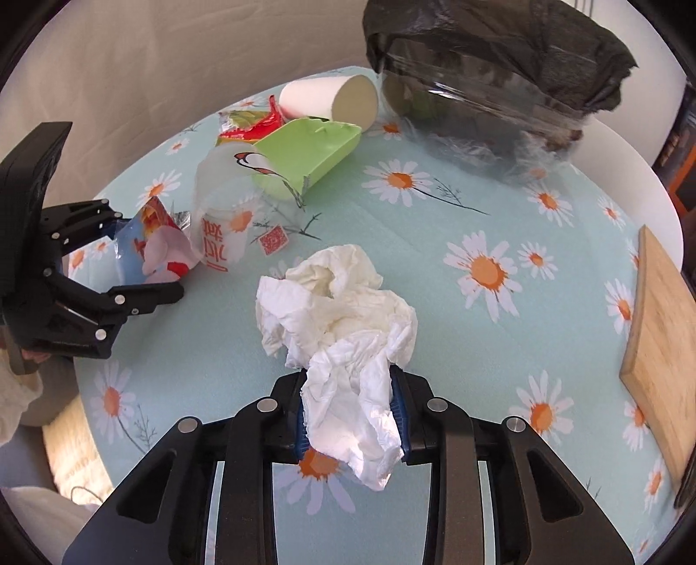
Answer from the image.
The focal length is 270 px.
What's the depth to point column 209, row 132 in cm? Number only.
28.8
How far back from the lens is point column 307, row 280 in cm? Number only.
11.8
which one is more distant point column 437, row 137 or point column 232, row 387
point column 437, row 137
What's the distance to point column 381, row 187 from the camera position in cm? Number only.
20.6
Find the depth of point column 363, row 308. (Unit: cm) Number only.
11.1
